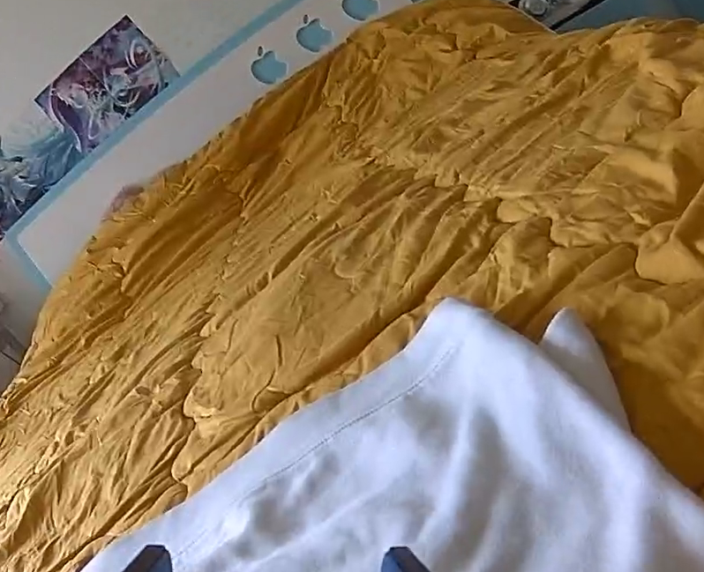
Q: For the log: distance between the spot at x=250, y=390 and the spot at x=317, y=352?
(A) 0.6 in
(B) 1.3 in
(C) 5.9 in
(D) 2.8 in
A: (D)
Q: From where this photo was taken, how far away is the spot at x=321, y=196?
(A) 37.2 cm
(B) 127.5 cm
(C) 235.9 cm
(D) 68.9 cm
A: (B)
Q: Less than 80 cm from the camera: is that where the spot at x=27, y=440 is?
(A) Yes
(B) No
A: (B)
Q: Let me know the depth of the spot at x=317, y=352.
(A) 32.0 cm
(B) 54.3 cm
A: (B)
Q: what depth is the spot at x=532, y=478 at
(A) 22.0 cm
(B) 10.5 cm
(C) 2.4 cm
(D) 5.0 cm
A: (A)
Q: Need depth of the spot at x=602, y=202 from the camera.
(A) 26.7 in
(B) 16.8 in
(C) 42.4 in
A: (B)
